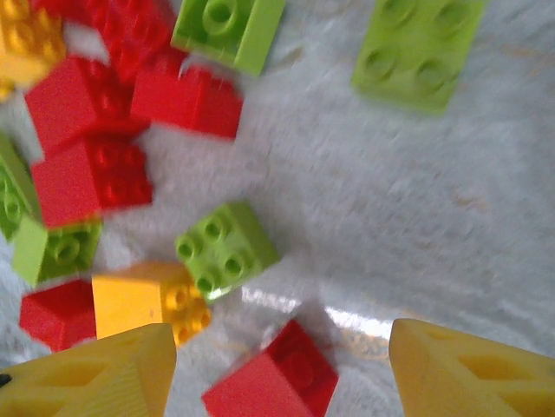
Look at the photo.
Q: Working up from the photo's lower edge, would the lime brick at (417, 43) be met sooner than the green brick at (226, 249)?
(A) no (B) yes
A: A
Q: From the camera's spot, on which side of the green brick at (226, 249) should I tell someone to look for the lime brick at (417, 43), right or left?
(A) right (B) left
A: A
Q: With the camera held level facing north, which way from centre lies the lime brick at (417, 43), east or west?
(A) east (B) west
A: A
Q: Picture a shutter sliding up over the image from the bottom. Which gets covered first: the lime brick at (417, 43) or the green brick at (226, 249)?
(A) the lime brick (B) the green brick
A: B
